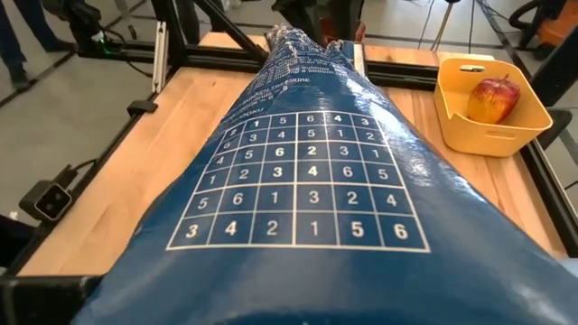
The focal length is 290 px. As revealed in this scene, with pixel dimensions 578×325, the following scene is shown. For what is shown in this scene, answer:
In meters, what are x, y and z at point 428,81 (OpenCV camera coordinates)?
(0.310, -0.180, 0.636)

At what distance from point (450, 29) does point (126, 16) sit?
9.727 ft

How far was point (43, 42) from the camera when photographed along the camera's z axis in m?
2.286

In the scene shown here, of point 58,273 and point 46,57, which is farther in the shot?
point 46,57

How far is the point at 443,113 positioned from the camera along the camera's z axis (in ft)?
1.734

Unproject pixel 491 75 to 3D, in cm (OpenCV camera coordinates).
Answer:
(41.3, -17.9, 58.3)

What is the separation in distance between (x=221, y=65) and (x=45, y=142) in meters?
1.605

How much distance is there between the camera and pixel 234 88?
2.126 ft

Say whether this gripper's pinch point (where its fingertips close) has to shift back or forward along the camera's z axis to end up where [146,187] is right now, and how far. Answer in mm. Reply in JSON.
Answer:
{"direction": "forward", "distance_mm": 364}

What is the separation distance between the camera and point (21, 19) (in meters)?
2.450

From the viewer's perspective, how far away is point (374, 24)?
260.8 centimetres

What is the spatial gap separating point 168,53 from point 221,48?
126 mm

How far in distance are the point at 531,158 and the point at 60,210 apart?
762mm

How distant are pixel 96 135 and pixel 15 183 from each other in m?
0.442

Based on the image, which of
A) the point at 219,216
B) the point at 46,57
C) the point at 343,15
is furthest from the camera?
the point at 46,57

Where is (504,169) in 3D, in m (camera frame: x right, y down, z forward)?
(0.372, 0.009, 0.494)

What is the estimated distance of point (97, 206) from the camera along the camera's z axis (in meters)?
0.450

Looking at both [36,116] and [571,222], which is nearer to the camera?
[571,222]

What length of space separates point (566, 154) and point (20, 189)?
115.89 inches

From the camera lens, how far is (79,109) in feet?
6.161

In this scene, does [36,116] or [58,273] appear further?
[36,116]

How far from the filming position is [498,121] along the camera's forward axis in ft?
1.713

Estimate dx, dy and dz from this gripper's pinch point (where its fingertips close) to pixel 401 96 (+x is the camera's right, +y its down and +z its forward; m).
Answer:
(0.237, -0.165, 0.518)

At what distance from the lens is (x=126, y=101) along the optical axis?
1932mm

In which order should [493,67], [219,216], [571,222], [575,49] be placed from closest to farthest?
[219,216] < [571,222] < [493,67] < [575,49]

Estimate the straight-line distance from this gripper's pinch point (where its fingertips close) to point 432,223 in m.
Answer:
0.054

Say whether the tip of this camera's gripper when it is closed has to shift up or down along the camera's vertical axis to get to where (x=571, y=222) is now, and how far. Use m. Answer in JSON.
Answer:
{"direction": "down", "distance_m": 0.065}
